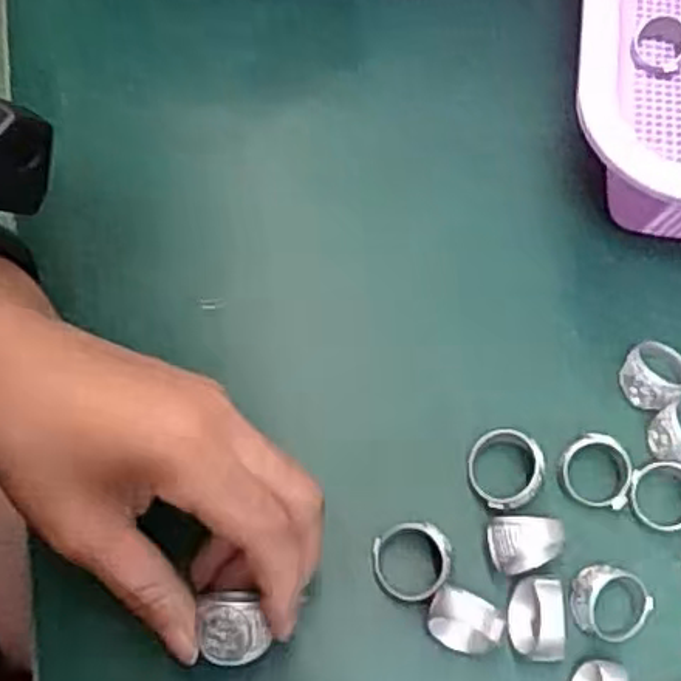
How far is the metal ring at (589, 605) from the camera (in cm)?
30.5
